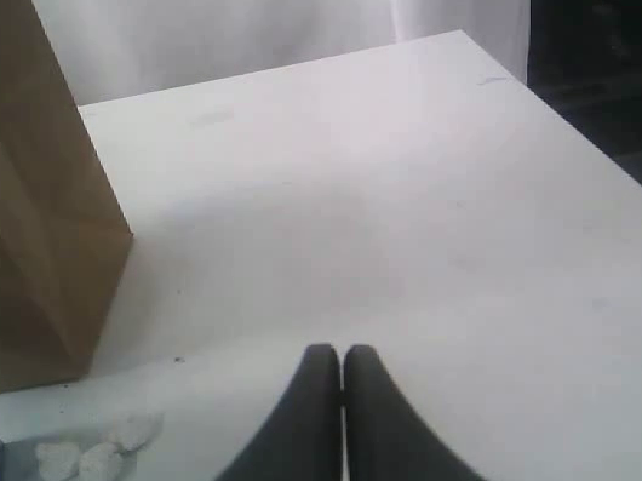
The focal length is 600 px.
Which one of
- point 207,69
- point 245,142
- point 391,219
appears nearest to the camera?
point 391,219

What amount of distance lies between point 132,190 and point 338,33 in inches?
14.73

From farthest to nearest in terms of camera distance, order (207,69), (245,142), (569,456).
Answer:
(207,69) → (245,142) → (569,456)

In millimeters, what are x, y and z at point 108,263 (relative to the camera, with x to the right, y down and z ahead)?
(-143, 15, 405)

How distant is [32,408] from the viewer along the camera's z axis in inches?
13.34

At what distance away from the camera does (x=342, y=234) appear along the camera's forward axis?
0.429 meters

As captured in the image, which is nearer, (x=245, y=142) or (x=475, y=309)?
(x=475, y=309)

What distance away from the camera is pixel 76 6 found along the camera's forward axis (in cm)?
70.4

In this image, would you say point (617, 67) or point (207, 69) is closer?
point (207, 69)

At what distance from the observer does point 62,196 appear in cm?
35.4

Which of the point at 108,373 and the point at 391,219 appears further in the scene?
the point at 391,219

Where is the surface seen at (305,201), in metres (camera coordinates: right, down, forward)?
(-0.012, -0.030, 0.467)

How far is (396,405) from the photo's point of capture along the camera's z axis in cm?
9.2

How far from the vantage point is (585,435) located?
282 mm

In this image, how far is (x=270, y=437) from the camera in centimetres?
8.3

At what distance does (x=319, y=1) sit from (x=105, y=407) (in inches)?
22.31

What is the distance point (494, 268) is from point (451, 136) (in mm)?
175

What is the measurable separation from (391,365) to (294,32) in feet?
1.779

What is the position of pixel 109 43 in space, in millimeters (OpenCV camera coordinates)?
(-257, -240, 732)

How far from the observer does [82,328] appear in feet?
1.171

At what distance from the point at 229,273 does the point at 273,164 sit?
0.143 metres

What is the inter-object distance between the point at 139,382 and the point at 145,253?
12.3cm

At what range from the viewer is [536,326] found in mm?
338
